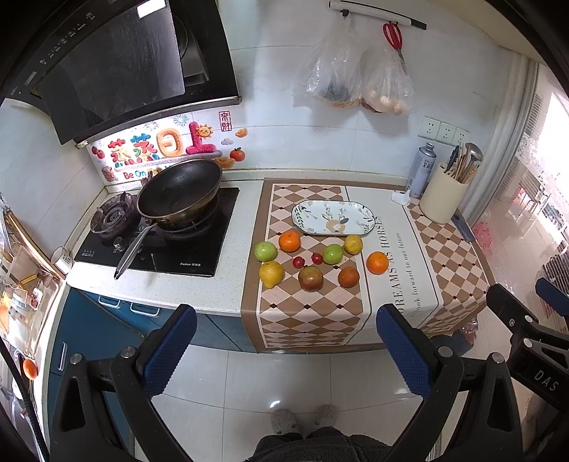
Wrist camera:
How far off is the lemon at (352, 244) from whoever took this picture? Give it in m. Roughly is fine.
Its depth is about 0.60 m.
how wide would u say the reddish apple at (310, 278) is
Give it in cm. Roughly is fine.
Looks like 6 cm.
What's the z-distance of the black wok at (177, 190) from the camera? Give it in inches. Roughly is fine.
28 in.
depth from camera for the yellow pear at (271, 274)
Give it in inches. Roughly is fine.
The yellow pear at (271, 274) sits about 21 in away.
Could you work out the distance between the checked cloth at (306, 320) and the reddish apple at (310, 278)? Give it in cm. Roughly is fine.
roughly 11 cm
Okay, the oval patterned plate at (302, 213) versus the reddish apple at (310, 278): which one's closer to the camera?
Going with the reddish apple.
